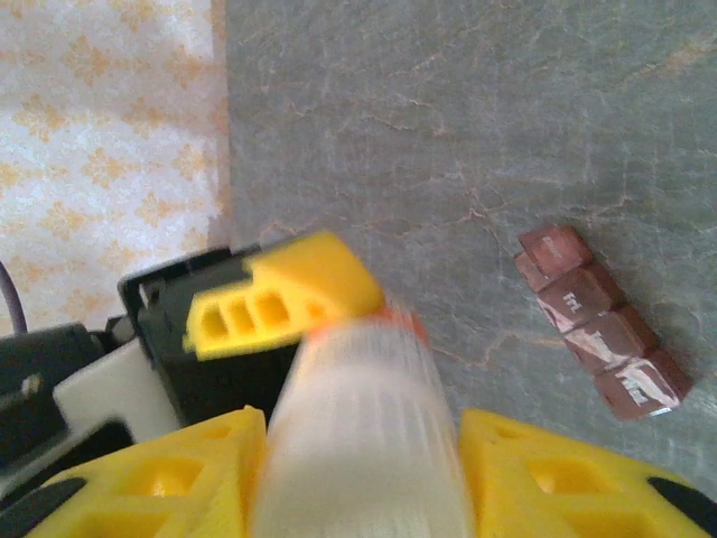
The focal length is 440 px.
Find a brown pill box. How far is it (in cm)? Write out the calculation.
Location: (616, 336)
Opposite edges: (578, 359), (646, 323)
Span in the image = √((646 - 578)² + (359 - 323)²) = 77 px
True span ≈ 4.2 cm
Depth = focal length · true span / span in the image = 440 · 4.2 / 77 = 24.0 cm
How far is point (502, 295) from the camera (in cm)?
32.1
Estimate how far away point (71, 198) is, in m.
0.62
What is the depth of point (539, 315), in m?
0.30
